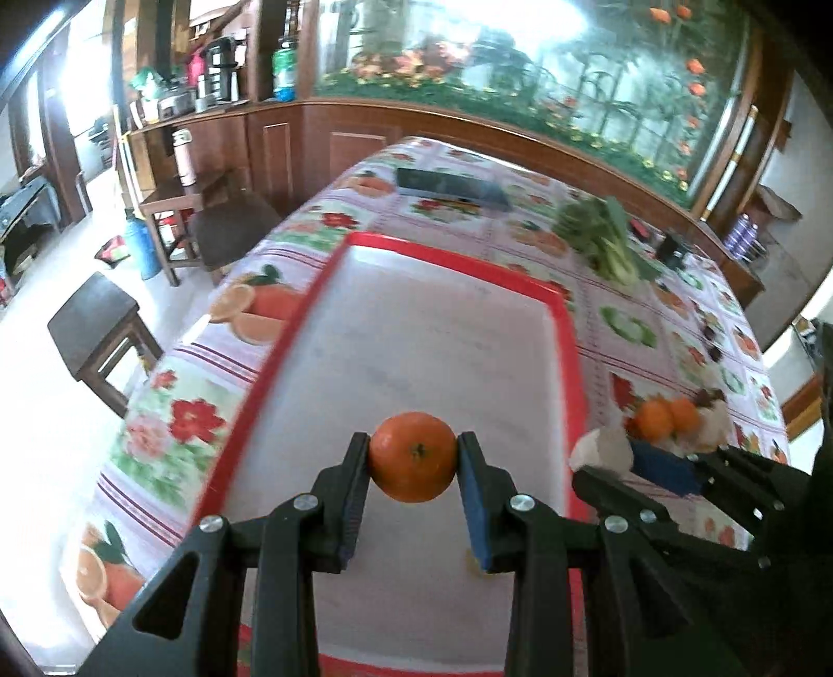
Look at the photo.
How far back from the lens is the dark stool @ 224,231, in centimeters? No need to be exact.
Answer: 77 centimetres
Width of the small orange fruit @ 412,456 please. In centimeters, please. No need to be exact.
Answer: 3 centimetres
I want the one farther from the camera, the small orange fruit @ 412,456 or the red-rimmed white tray.
Answer: the red-rimmed white tray
